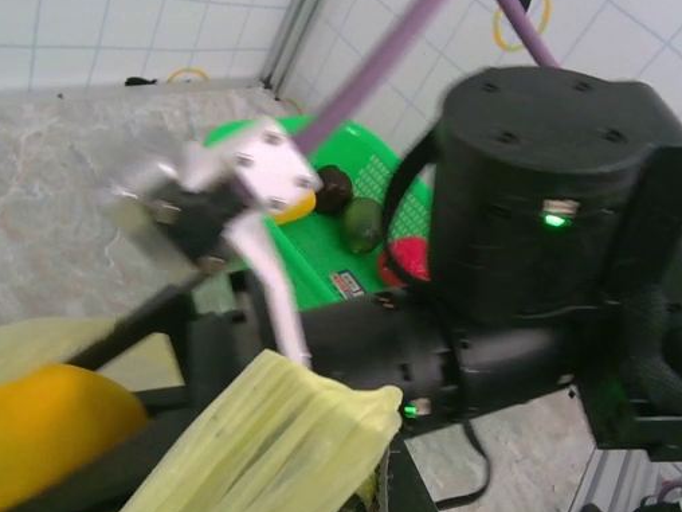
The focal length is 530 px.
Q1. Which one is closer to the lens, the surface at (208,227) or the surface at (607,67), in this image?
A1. The surface at (208,227).

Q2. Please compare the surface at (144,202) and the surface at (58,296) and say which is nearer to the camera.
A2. The surface at (144,202).

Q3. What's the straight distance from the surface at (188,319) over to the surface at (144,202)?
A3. Approximately 8 centimeters.

